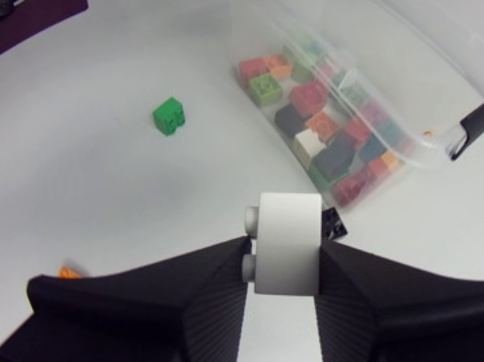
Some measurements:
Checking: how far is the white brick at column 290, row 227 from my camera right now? 9.2 centimeters
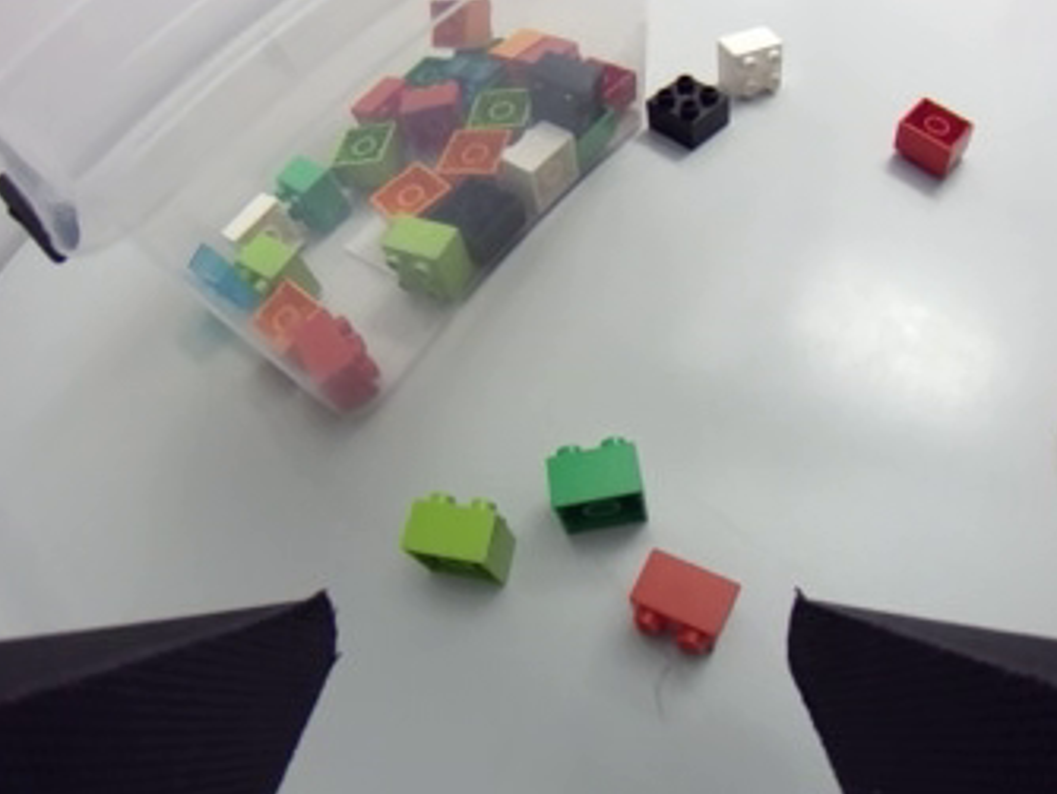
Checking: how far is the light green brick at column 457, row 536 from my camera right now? 24.4 centimeters
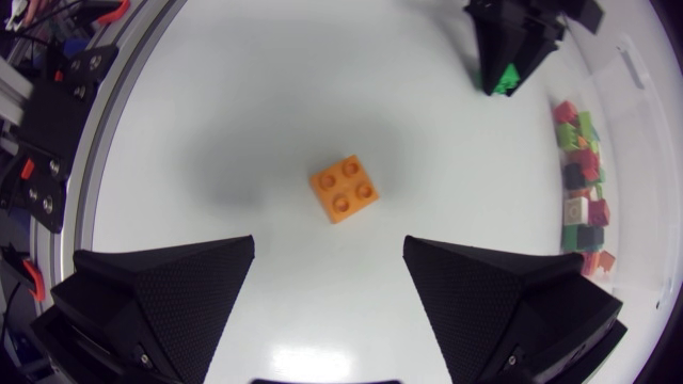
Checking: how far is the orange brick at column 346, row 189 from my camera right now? 14.5 centimeters
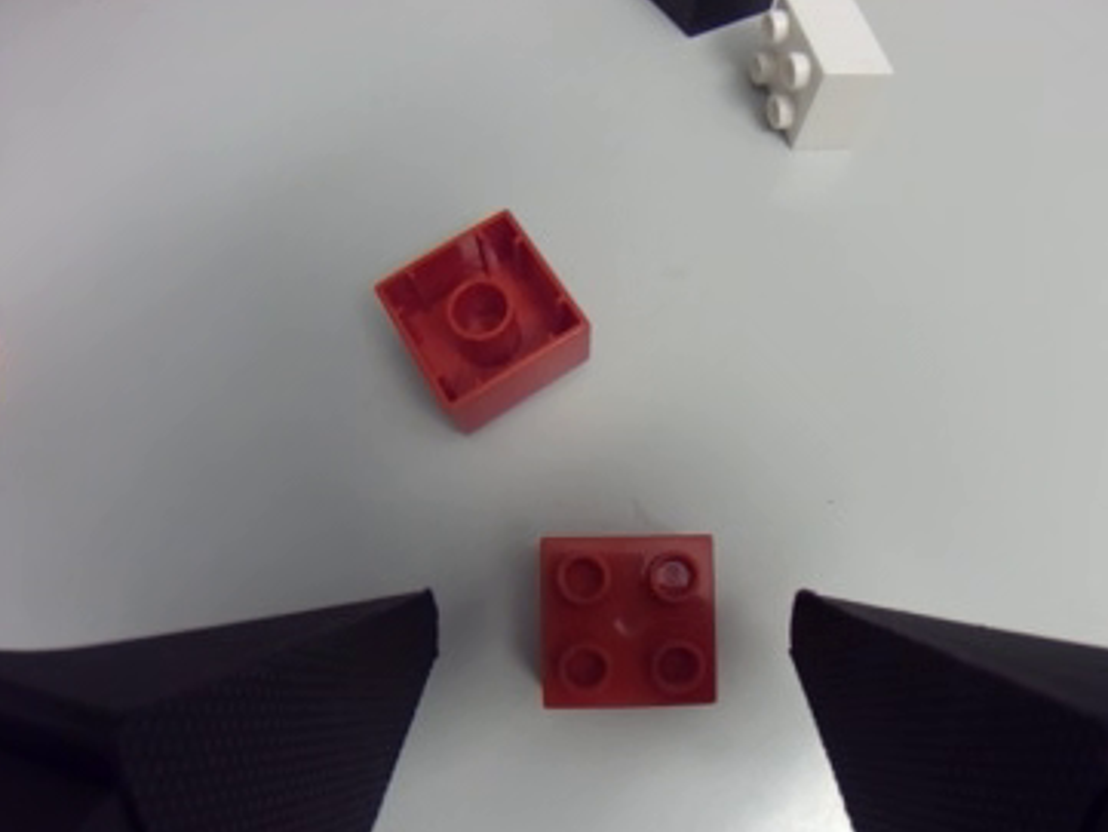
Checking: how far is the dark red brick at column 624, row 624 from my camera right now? 12.1 centimeters
